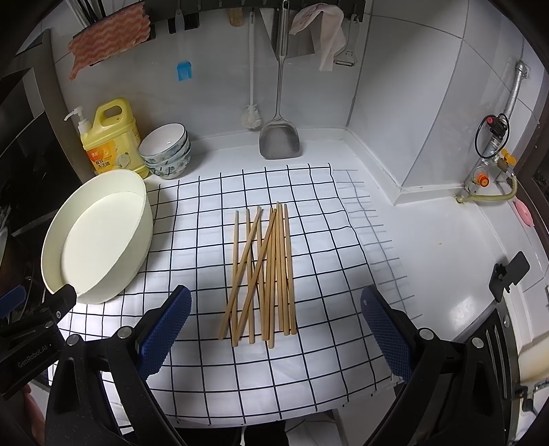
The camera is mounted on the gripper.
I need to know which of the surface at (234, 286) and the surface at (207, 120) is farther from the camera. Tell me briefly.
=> The surface at (207, 120) lies farther out.
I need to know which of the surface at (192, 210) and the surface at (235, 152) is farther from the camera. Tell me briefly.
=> The surface at (235, 152) lies farther out.
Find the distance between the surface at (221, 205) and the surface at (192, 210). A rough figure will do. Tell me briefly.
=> Looks like 61 mm.
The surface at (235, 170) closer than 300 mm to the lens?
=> no
